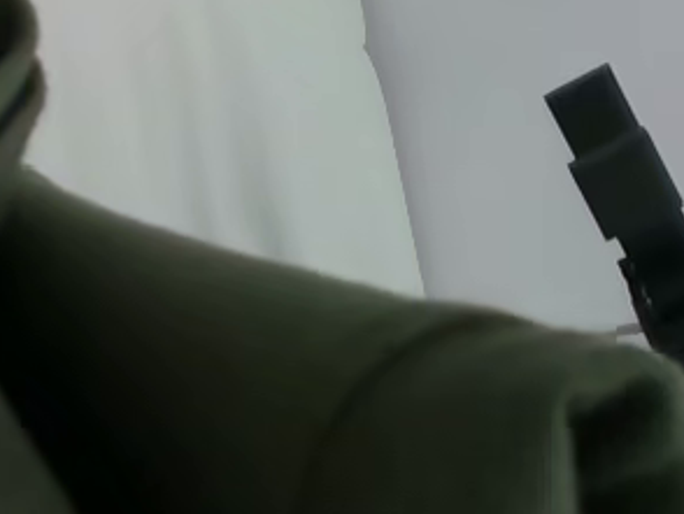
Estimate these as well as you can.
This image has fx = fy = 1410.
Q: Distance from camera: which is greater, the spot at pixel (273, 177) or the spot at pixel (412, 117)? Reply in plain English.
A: It would be the spot at pixel (412, 117).
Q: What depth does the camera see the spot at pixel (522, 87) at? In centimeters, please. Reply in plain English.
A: I'd say 72.4 centimetres.
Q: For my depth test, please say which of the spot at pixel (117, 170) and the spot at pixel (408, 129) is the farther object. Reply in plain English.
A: Probably the spot at pixel (408, 129).
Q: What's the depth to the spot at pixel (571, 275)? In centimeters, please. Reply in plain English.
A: It's roughly 70.0 centimetres from the lens.
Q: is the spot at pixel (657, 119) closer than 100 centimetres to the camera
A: Yes
